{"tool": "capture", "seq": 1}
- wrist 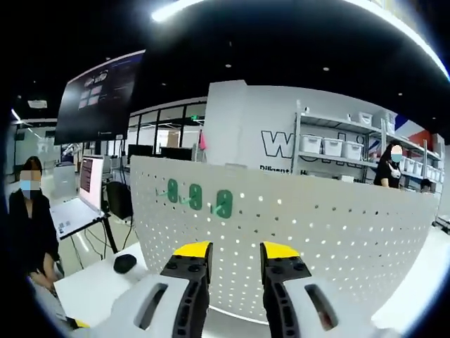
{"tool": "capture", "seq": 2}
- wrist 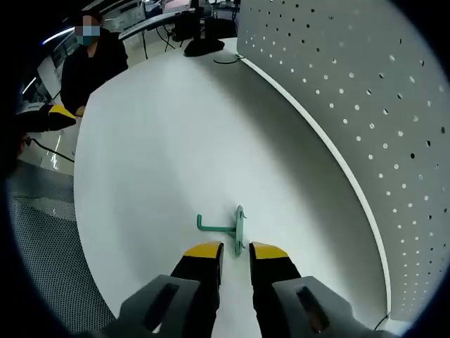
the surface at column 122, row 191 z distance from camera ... 138 millimetres
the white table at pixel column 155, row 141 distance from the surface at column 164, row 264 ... 143 millimetres
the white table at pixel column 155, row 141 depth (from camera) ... 165 millimetres
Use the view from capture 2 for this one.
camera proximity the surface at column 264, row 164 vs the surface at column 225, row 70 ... The surface at column 264, row 164
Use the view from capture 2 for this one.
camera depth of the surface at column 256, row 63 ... 220 millimetres
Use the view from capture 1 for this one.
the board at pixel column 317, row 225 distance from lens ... 168 millimetres
